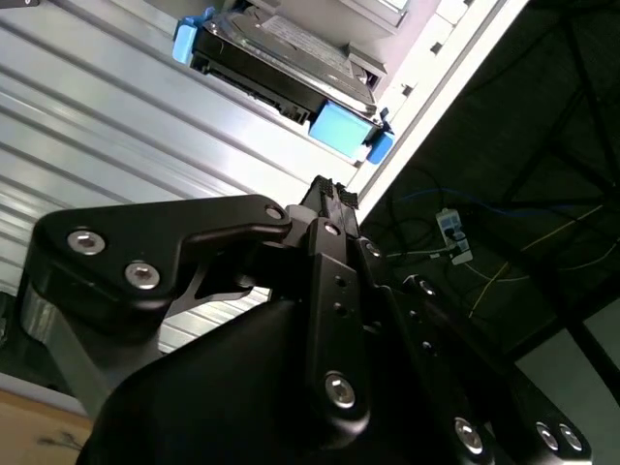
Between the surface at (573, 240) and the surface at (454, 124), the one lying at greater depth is the surface at (573, 240).
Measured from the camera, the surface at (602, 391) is 127 centimetres away.
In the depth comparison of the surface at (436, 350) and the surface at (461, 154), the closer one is the surface at (436, 350).
